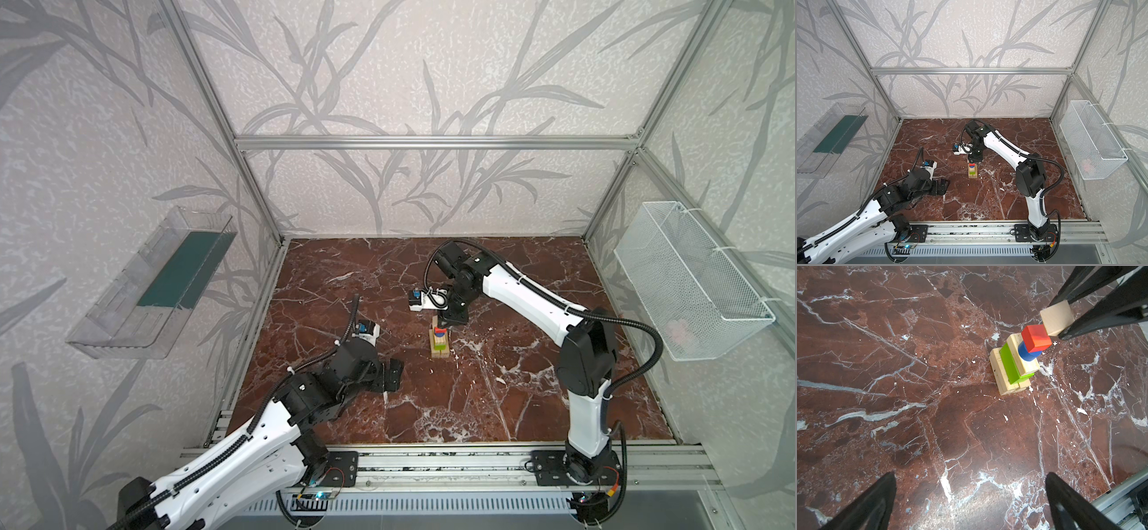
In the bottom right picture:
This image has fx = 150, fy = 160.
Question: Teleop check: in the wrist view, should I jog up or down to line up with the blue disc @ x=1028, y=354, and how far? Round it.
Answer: up: 0.05 meters

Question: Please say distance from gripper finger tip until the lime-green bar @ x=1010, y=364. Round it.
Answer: 0.19 meters

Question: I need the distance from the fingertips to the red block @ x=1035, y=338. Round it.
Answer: 0.18 meters

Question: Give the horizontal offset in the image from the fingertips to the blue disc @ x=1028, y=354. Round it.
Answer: right: 0.08 meters

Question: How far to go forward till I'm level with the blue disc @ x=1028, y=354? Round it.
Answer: 0.15 meters

